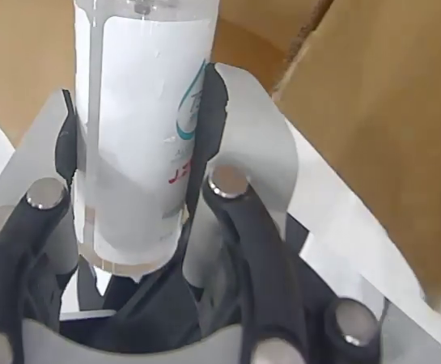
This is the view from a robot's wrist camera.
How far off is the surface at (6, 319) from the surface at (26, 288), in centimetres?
0.9 centimetres.
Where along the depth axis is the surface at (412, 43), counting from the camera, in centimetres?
14.9 centimetres.
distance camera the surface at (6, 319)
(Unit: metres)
0.063 metres.
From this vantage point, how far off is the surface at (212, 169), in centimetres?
9.1 centimetres.
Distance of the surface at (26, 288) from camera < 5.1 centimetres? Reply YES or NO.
NO.
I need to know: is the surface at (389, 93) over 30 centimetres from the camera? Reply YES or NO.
NO.
